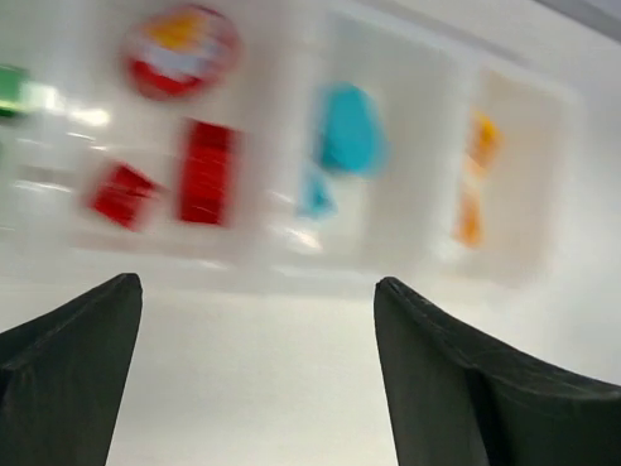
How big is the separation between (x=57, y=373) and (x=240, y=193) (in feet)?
0.836

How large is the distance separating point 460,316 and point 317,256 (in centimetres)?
16.9

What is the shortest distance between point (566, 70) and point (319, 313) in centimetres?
36.3

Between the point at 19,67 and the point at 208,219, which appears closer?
the point at 19,67

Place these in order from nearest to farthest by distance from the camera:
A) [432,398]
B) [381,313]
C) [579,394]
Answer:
[579,394], [432,398], [381,313]

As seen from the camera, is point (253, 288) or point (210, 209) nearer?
point (210, 209)

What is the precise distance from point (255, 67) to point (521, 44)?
0.936ft

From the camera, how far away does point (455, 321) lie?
0.356 feet

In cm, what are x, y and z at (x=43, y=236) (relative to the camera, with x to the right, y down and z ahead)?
(-15.8, 0.2, 28.0)

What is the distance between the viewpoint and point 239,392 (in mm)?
357

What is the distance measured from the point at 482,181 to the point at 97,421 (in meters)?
0.417

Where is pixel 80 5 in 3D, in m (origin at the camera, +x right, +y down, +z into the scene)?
(-0.136, -0.134, 0.278)

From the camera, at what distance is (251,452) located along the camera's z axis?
1.199ft

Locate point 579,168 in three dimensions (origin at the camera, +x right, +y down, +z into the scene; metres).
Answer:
(0.284, -0.068, 0.540)

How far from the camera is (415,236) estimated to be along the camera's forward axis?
40.9 cm

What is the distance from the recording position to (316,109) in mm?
357

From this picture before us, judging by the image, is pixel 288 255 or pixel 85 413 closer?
pixel 85 413

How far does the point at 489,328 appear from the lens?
1.601 feet

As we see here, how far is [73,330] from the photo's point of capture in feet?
0.322

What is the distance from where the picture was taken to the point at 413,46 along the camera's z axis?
336mm

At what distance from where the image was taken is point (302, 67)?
350 millimetres

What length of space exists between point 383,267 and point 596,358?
34.5cm

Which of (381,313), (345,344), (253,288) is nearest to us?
(381,313)
